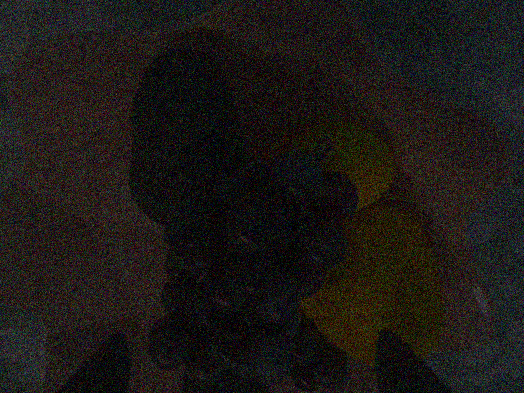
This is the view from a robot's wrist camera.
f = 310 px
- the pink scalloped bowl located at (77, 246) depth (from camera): 173 mm
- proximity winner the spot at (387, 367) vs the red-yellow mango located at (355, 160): The spot at (387, 367)
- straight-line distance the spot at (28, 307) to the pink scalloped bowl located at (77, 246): 35 mm
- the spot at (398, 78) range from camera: 124 mm
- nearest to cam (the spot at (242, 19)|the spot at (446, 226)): The spot at (242, 19)
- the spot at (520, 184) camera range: 213 mm
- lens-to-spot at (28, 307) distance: 161 mm
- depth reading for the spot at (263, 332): 117 mm
